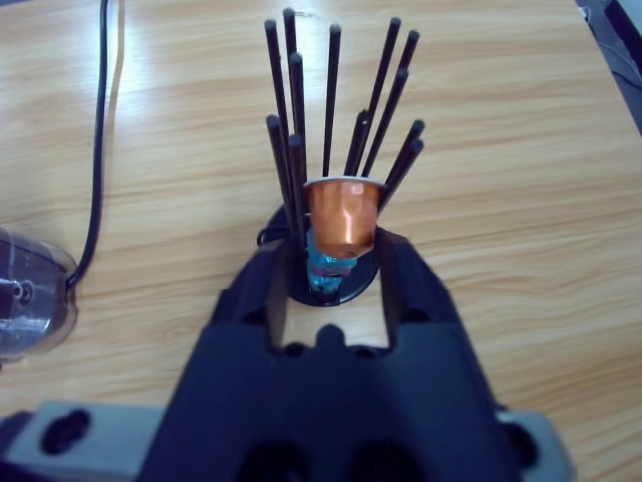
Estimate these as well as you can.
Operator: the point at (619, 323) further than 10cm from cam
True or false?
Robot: true
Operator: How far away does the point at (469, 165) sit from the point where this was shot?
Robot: approx. 31.3cm
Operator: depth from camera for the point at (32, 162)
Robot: approx. 28.0cm
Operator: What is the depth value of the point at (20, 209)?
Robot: approx. 26.9cm
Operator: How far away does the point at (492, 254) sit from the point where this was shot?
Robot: approx. 29.1cm
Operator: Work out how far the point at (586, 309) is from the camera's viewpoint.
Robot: approx. 28.5cm
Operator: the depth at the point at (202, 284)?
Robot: approx. 26.5cm
